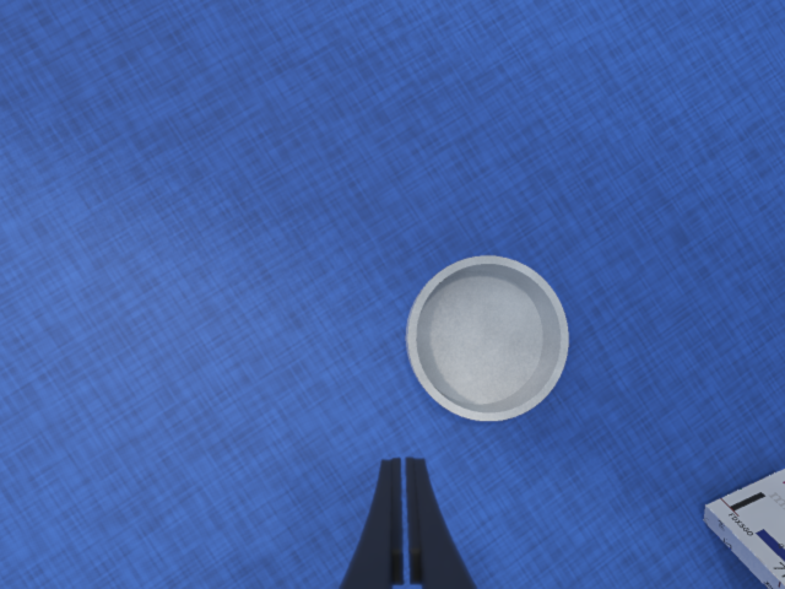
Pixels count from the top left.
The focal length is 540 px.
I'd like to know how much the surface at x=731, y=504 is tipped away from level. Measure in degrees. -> about 57°
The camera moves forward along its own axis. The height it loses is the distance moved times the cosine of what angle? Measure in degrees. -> about 7°
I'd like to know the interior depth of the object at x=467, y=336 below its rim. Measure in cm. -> about 2.0 cm
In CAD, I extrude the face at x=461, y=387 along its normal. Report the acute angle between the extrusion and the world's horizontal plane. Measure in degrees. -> about 90°
